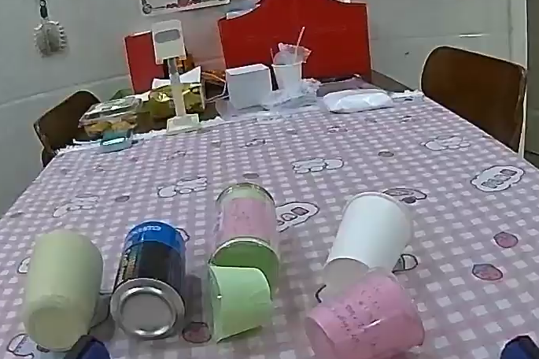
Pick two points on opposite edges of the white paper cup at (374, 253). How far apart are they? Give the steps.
True size ≈ 5.7 cm
Endpoints: (335, 239), (396, 261)
Apparent size = sqrt((396 - 335)^2 + (261 - 239)^2) = 65 px
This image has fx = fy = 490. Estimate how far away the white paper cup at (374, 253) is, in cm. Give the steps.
Distance = focal length * true size / apparent size = 490 * 5.7 / 65 = 43.0 cm
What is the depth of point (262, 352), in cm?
38.2
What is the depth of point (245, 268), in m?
0.401
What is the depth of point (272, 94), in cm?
111.4
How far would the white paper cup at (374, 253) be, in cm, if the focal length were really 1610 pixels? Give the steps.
Distance = focal length * true size / apparent size = 1610 * 5.7 / 65 = 141.2 cm
